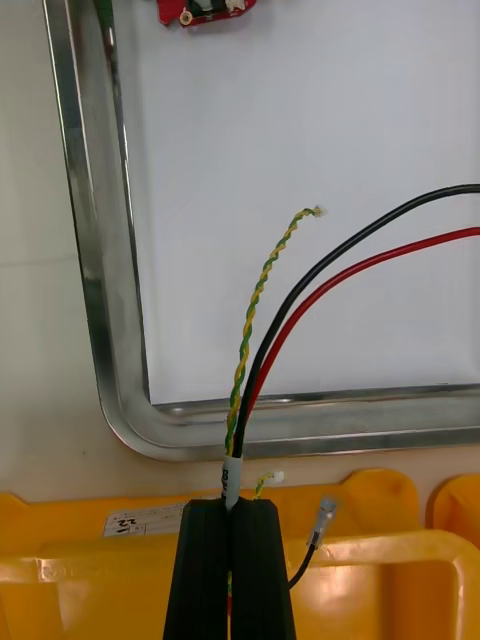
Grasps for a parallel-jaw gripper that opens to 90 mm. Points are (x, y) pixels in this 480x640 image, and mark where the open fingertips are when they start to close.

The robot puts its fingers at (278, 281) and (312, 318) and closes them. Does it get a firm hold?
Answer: Yes

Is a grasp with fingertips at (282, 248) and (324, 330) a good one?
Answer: Yes

